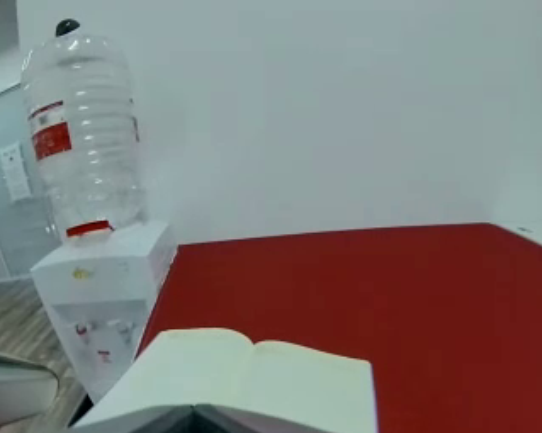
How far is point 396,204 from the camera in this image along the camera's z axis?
864mm

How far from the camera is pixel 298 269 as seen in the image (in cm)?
56.4

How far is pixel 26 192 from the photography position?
217.4 centimetres

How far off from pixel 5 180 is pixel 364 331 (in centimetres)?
371.7

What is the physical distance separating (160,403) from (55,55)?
658 mm

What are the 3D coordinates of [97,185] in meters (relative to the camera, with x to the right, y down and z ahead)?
(-0.362, -0.083, 0.476)

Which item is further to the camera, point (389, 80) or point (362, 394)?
point (389, 80)

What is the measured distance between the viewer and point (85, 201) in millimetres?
465

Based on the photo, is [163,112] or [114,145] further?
[163,112]

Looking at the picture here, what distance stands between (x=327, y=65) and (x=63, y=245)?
855 mm

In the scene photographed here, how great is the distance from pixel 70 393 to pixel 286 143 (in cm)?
152.1

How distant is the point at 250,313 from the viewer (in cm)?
39.8

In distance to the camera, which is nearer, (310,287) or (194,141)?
(310,287)

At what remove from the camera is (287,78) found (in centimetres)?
72.7

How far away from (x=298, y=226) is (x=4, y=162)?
3.46 m

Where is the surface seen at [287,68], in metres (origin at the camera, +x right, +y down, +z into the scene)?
(0.063, -0.410, 0.722)

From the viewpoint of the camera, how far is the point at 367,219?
0.85 m

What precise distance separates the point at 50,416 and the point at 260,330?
1303 millimetres

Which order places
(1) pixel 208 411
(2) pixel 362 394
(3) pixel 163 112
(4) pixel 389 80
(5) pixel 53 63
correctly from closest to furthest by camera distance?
(1) pixel 208 411, (2) pixel 362 394, (5) pixel 53 63, (3) pixel 163 112, (4) pixel 389 80

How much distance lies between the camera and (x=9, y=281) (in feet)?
7.23

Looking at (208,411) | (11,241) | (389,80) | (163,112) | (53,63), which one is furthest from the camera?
(11,241)

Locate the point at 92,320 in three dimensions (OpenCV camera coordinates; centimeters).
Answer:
(-39.6, 22.5, 45.0)

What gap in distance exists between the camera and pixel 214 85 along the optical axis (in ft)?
2.25
